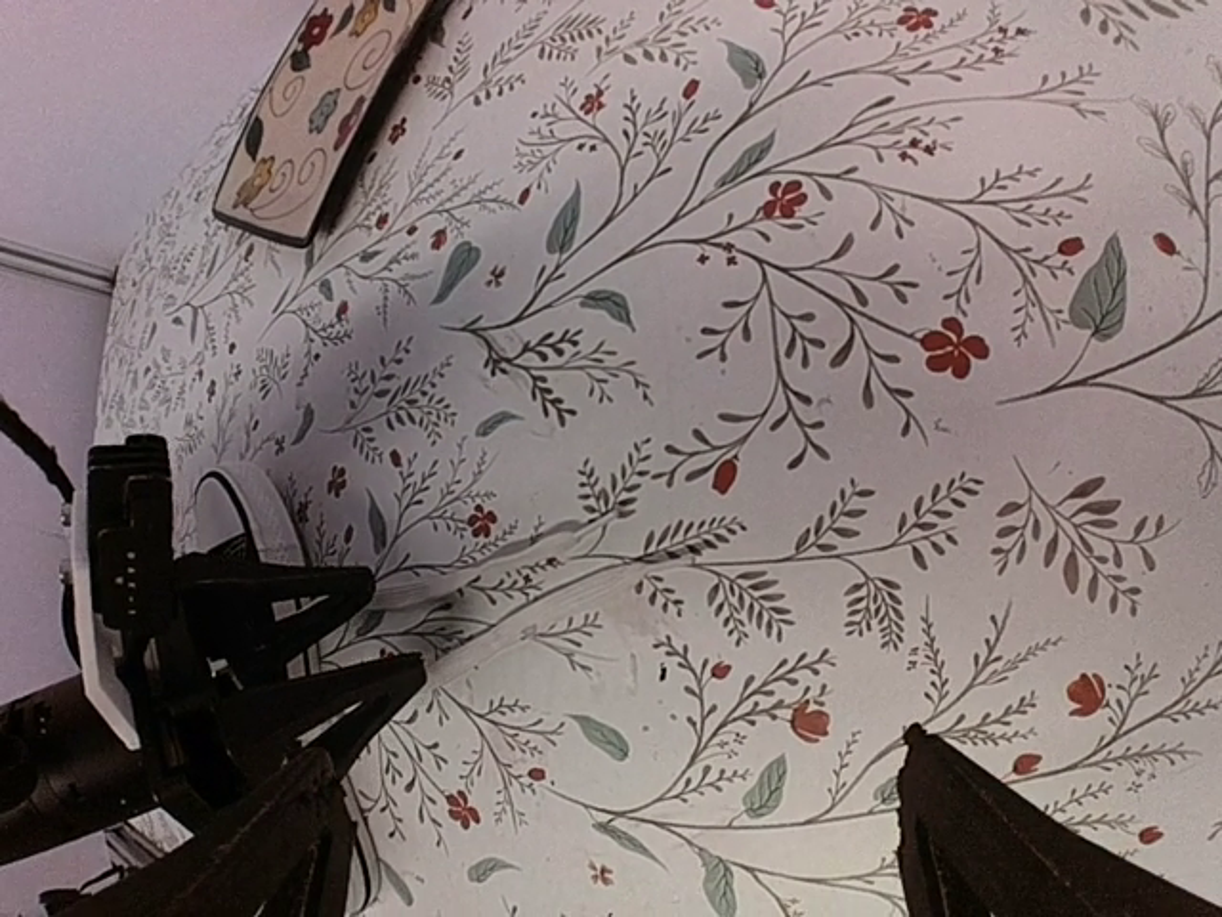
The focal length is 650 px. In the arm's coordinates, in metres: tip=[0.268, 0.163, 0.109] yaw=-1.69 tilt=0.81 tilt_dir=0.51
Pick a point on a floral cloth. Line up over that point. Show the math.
Floral cloth: pixel (799, 310)
Spot straight below the gripper: (803, 682)
Error right in the picture: about 0.007 m
Error up in the picture: about 0.114 m
Picture right, in the arm's axes = (cos(yaw), sin(yaw)) = (cos(-1.69), sin(-1.69)) = (-0.119, -0.993)
Picture up, in the arm's axes = (-sin(yaw), cos(yaw)) = (0.993, -0.119)
Move = error right * picture right + error up * picture up = 0.007 * (-0.119, -0.993) + 0.114 * (0.993, -0.119) = (0.112, -0.021) m
Target = tip + move = (0.268, 0.163) + (0.112, -0.021) = (0.380, 0.142) m
Length of the move = sqrt(0.112^2 + (-0.021)^2) = 0.114 m
Already lined up (within 0.02 m)? 0.114 >= 0.02, so no
